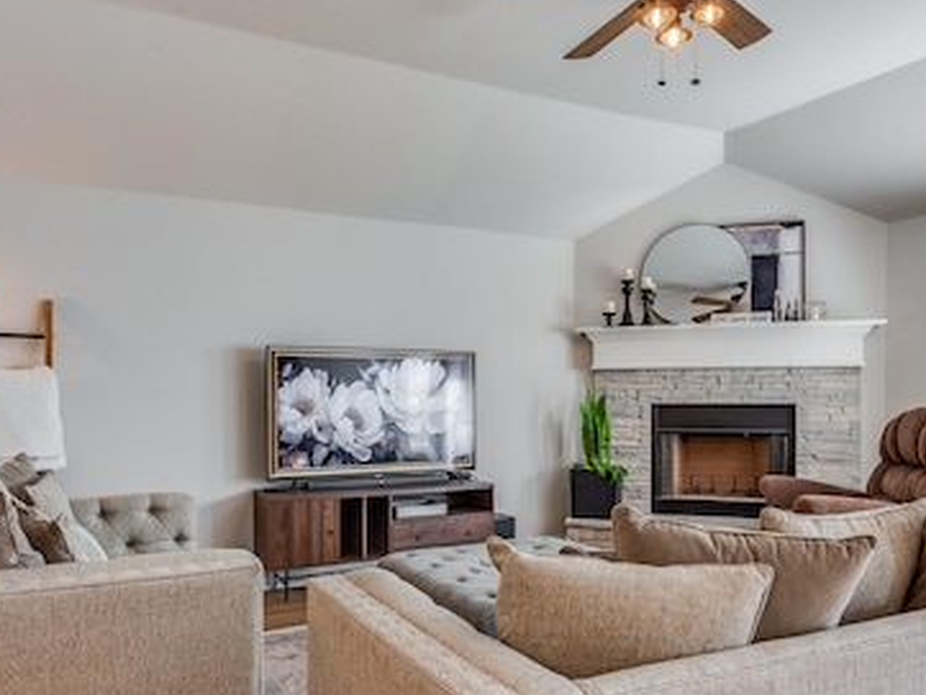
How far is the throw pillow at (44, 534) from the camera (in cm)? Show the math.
Edges: (27, 506), (58, 564)
Actual span: about 18.4 cm
Span in pixels = sqrt((58 - 27)^2 + (564 - 506)^2) = 66 px
Focal length: about 760 px
Depth = focal length * actual span / span in pixels = 760 * 18.4 / 66 = 211.9 cm
